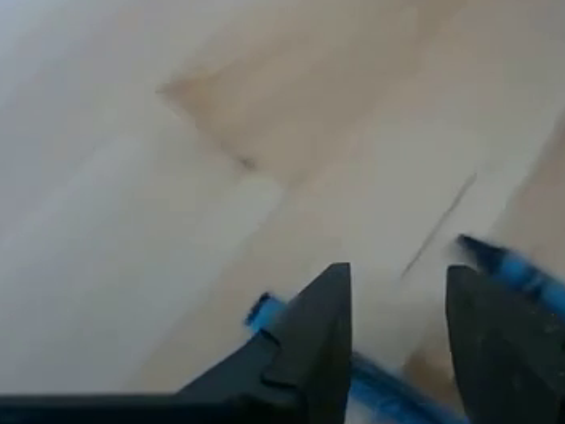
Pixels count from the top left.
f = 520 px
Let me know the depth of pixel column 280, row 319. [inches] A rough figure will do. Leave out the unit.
3
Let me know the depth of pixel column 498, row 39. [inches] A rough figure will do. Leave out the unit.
6
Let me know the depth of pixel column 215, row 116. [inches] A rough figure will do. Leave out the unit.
5
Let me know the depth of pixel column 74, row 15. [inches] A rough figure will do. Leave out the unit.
5
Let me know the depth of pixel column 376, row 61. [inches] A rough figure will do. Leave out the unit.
5
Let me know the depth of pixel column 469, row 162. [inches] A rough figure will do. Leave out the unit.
5
